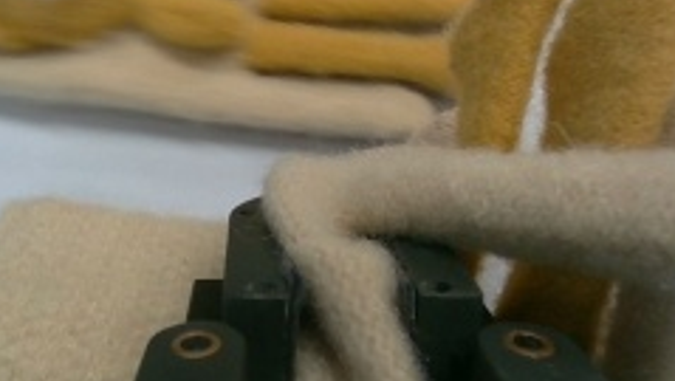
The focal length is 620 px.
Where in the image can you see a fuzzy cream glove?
(69, 309)

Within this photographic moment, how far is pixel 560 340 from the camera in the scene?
0.248 ft

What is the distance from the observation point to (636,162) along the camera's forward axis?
3.24 inches

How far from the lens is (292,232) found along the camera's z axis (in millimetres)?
92

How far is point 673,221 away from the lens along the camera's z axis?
76mm

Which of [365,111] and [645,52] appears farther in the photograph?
[365,111]

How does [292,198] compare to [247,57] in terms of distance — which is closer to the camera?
[292,198]

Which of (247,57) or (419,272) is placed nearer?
(419,272)

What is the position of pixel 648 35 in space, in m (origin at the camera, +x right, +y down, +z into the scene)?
(0.040, -0.020, 0.086)

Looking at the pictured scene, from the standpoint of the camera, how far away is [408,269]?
0.086 meters

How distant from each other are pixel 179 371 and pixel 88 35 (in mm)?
116

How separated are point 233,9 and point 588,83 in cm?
10.1

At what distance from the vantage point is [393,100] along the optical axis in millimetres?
166

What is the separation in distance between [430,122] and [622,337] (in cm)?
8.7

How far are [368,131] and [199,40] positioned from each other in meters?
0.050

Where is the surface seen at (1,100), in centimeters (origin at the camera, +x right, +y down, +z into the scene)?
(-9.1, -2.5, 15.8)

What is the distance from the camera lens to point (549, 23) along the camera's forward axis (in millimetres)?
92

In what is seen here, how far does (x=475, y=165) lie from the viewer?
0.300 ft
